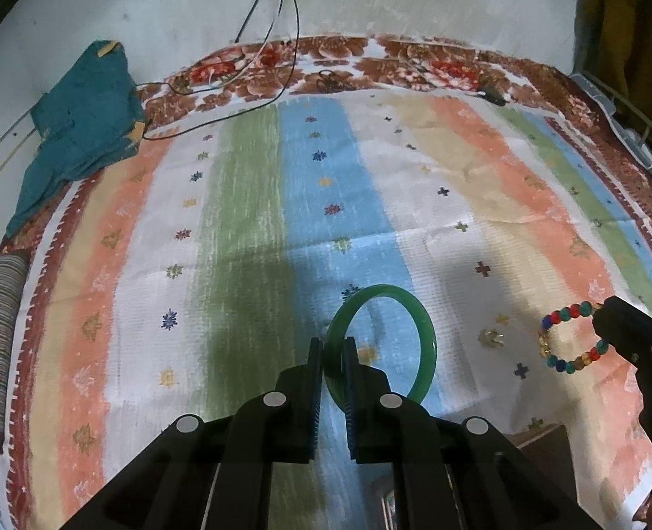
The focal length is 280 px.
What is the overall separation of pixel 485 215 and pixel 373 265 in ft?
0.548

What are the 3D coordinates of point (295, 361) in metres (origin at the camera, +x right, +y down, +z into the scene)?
(-0.026, 0.081, 0.226)

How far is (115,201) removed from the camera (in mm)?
370

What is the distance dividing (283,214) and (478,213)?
239mm

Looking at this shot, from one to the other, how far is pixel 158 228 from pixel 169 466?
348 millimetres

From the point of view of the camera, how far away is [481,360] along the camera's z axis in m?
0.214

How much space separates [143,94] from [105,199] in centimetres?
46.4

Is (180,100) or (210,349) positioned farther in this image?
(180,100)

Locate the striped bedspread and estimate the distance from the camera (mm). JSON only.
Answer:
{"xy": [259, 216], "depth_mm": 325}

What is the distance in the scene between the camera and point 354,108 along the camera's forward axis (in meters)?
0.478

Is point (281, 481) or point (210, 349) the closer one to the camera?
point (281, 481)

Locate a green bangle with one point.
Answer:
[420, 325]

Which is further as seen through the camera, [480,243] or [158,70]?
[158,70]

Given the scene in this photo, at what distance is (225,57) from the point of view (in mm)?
620

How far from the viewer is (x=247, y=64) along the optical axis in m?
0.622

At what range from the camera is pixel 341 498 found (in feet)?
0.510

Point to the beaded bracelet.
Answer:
(559, 361)

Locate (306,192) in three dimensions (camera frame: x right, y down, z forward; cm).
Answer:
(-2.4, -9.1, 34.3)

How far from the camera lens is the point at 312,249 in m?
0.293

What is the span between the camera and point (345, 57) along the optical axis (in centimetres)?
61.3

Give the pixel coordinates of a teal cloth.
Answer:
[81,129]
